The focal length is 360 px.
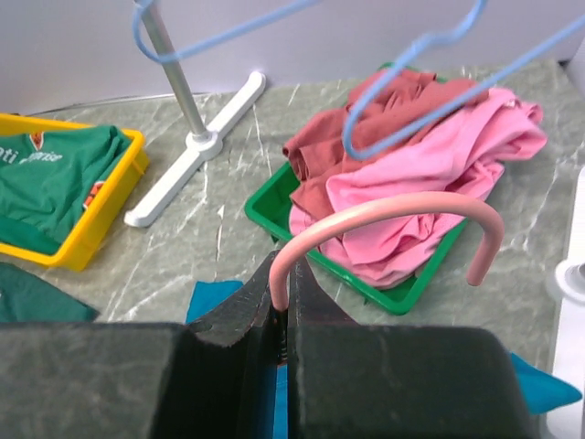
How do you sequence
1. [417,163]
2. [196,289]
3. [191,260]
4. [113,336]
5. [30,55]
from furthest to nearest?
1. [30,55]
2. [191,260]
3. [196,289]
4. [417,163]
5. [113,336]

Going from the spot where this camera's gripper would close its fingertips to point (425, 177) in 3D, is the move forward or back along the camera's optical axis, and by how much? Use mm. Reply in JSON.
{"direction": "forward", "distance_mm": 281}

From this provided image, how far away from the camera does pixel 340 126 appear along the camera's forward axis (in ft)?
1.70

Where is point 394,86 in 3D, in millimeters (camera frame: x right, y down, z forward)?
(144, -199, 543)

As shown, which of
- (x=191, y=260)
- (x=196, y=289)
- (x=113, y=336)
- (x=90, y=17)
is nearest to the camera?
(x=113, y=336)

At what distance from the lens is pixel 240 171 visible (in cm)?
59.9

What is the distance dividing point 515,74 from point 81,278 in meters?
0.80

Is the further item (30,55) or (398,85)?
(30,55)

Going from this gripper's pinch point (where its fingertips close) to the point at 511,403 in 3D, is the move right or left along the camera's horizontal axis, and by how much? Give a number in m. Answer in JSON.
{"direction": "right", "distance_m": 0.023}

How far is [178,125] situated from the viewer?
68.1cm

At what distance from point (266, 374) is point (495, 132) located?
457mm

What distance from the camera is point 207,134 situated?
60.3 cm

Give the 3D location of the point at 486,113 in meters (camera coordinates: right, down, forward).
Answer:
(0.232, -0.129, 0.442)

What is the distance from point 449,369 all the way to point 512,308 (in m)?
0.48

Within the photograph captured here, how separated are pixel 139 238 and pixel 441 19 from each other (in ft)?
2.01

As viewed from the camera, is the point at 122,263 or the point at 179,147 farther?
the point at 179,147

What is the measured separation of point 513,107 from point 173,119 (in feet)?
1.88

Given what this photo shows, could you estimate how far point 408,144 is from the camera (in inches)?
18.21

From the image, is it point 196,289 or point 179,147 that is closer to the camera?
point 196,289

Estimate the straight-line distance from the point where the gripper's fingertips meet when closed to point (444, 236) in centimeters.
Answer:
32.9

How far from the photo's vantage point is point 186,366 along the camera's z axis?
0.123ft

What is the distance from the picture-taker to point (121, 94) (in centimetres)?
75.3

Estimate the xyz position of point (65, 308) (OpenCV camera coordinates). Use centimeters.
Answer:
(-32.3, 12.5, 49.0)

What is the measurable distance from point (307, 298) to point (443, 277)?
0.41 meters

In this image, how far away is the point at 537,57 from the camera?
658 mm

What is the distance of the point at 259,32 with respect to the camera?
2.061ft

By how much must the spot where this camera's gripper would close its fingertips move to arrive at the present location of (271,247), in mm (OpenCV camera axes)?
(-34, 24, 365)
